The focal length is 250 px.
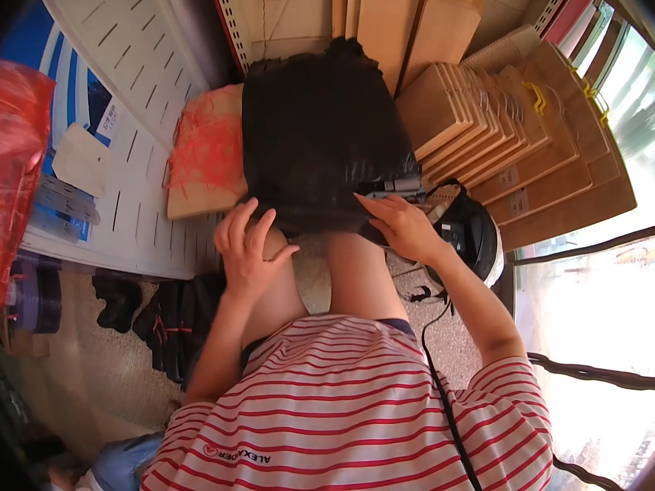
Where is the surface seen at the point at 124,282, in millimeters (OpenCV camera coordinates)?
(-807, 151, 754)

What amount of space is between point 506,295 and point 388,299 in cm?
70.7

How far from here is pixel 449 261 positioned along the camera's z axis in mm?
338

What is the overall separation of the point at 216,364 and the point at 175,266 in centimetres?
39.7

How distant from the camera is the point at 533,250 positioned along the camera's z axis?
35.47 inches

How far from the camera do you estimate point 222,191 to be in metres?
0.540

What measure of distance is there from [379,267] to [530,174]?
58.7 cm

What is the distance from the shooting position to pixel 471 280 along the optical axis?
32.7 centimetres

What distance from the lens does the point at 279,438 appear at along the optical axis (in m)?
0.175

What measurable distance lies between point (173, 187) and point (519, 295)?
1301mm

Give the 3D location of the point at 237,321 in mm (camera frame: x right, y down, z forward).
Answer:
(-143, 121, 369)

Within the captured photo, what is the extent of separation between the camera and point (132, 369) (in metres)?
0.862

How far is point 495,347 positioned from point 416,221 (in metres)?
0.237

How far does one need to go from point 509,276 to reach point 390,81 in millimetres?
911

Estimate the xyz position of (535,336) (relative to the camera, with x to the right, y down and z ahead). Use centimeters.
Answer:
(80.1, 35.9, 67.7)

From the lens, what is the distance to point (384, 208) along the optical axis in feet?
1.211

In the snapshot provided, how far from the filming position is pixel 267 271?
0.372 meters

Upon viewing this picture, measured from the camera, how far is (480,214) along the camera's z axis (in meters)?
0.595
